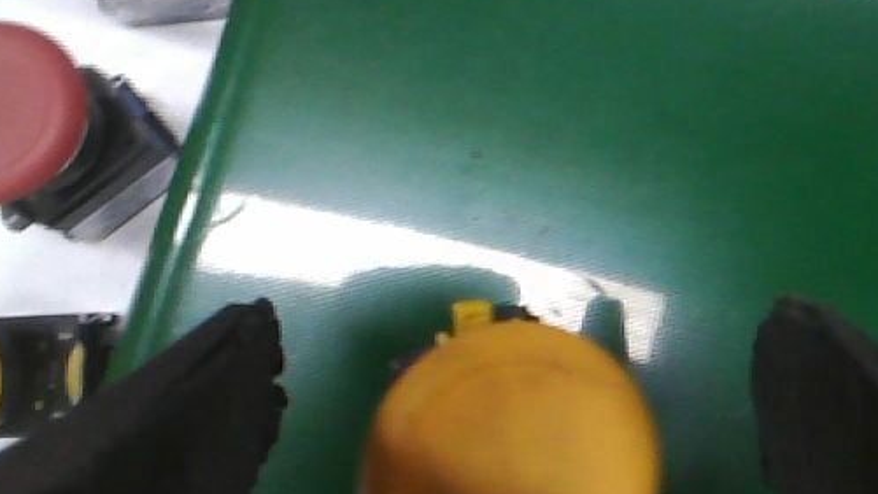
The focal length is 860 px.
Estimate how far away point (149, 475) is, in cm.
8.1
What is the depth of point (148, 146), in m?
0.219
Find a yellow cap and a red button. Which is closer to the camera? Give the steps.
Yellow cap: pixel (510, 479), depth: about 12.8 cm
Red button: pixel (23, 95), depth: about 17.7 cm
Compare the depths: 12.8 < 17.7
Closer to the camera: yellow cap
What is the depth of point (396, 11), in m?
0.191
